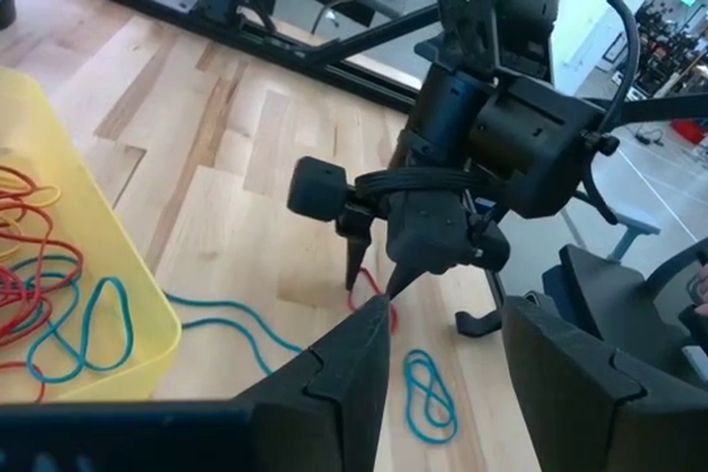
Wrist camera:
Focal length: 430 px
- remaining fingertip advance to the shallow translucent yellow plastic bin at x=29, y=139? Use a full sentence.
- Along the tool axis, the shallow translucent yellow plastic bin at x=29, y=139 sits beyond the tool tip by 22.6 cm.
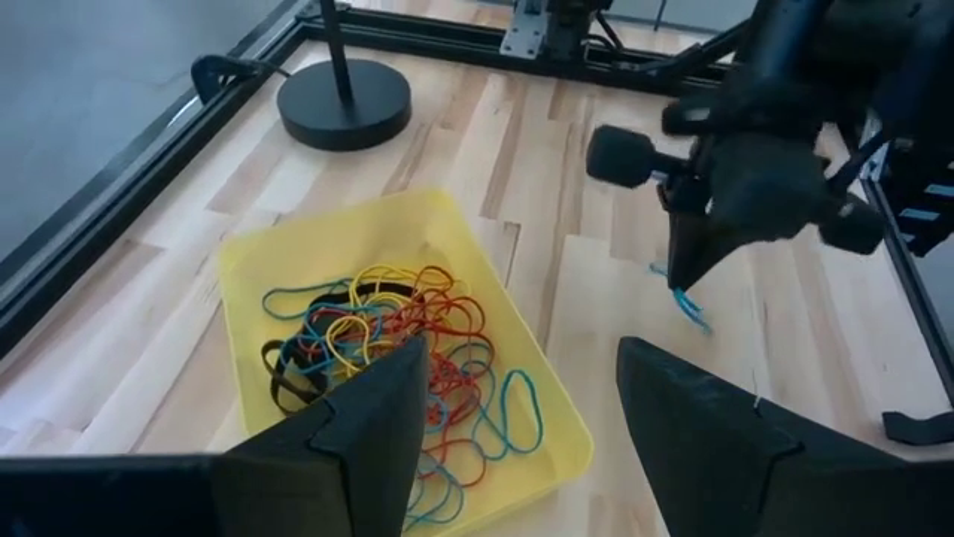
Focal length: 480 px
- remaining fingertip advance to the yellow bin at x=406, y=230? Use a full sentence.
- Along the tool axis, the yellow bin at x=406, y=230 sits beyond the tool tip by 33.7 cm.
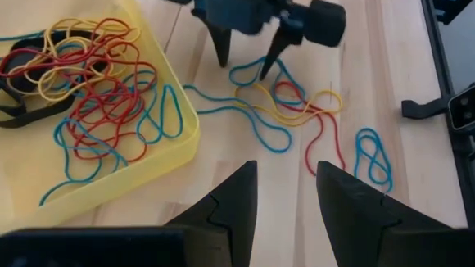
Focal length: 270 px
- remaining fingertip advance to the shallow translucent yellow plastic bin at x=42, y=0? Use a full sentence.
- Along the tool axis, the shallow translucent yellow plastic bin at x=42, y=0 sits beyond the tool tip by 27.4 cm.
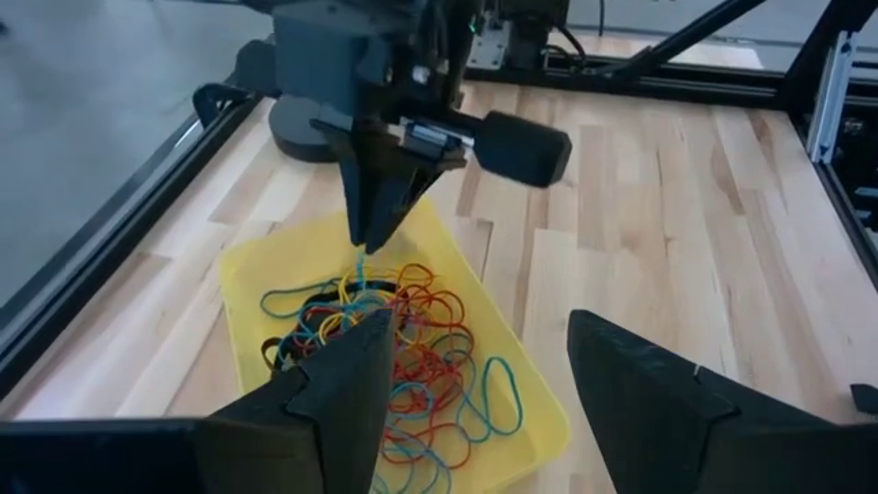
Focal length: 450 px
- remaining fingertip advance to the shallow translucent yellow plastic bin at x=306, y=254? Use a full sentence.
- Along the tool axis, the shallow translucent yellow plastic bin at x=306, y=254 sits beyond the tool tip by 30.0 cm.
